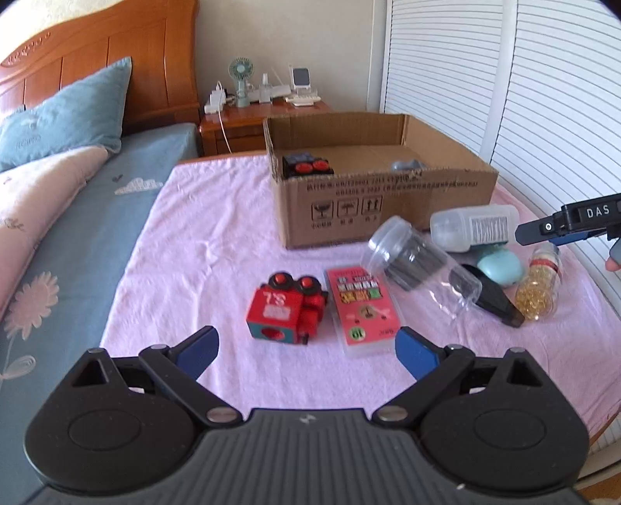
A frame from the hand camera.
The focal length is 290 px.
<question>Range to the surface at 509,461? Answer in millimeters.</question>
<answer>Looking through the camera, the surface at 509,461 is about 36 millimeters away.</answer>
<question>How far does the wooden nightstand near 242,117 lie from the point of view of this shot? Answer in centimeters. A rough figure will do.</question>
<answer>The wooden nightstand near 242,117 lies at roughly 89 centimeters from the camera.</answer>
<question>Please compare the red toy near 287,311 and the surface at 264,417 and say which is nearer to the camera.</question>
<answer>Of the red toy near 287,311 and the surface at 264,417, the one in front from the camera's view is the surface at 264,417.</answer>
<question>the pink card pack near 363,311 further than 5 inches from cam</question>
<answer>Yes.</answer>
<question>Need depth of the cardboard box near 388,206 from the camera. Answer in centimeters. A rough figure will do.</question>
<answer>Relative to the camera, the cardboard box near 388,206 sits at a depth of 27 centimeters.</answer>
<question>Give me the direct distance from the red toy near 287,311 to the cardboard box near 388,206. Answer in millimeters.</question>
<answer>Straight-line distance, the red toy near 287,311 to the cardboard box near 388,206: 147 millimeters.</answer>
